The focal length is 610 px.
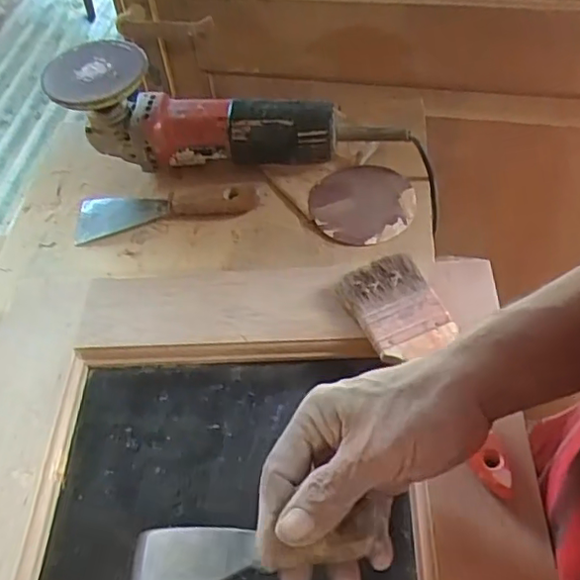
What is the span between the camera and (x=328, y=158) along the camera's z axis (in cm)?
60.3

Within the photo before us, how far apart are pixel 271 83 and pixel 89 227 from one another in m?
0.384

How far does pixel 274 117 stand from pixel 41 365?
30.4 cm

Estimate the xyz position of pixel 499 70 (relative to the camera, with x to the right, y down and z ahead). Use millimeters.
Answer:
(262, -274, 763)

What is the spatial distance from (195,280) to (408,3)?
0.457 m

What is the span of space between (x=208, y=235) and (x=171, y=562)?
0.301 meters

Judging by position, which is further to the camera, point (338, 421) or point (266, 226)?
point (266, 226)

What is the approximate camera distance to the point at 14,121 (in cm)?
191.7

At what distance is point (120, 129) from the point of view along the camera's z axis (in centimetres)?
59.2

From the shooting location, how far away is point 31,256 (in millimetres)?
589

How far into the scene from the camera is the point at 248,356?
1.531 ft

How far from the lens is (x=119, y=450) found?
1.446 feet

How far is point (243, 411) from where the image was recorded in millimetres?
449

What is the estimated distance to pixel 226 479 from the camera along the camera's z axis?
1.376 feet

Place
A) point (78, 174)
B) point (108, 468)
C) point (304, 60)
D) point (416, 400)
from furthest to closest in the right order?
point (304, 60)
point (78, 174)
point (108, 468)
point (416, 400)

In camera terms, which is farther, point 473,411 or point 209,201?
point 209,201

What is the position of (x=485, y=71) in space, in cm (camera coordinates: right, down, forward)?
(24.6, -27.5, 76.8)

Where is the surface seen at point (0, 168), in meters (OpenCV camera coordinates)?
(-0.860, -0.360, 1.810)

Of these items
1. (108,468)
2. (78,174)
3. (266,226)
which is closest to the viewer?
(108,468)

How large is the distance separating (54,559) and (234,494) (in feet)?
0.400

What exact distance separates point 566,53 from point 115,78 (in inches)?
20.52

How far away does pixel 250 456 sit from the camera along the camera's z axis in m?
0.427

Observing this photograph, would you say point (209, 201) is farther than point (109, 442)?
Yes
